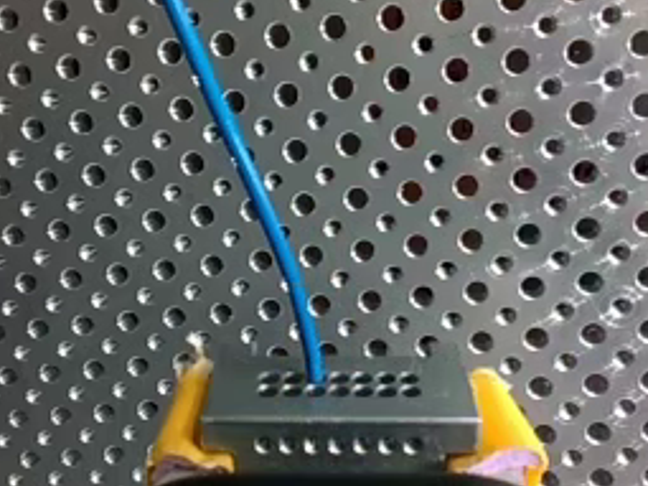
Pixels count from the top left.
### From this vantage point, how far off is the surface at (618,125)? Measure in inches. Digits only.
10.3

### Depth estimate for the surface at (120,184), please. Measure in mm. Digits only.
298

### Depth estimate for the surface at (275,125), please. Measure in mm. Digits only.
282

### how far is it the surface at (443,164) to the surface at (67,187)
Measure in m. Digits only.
0.146

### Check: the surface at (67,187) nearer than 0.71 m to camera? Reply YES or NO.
YES

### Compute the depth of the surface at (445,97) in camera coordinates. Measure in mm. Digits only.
269

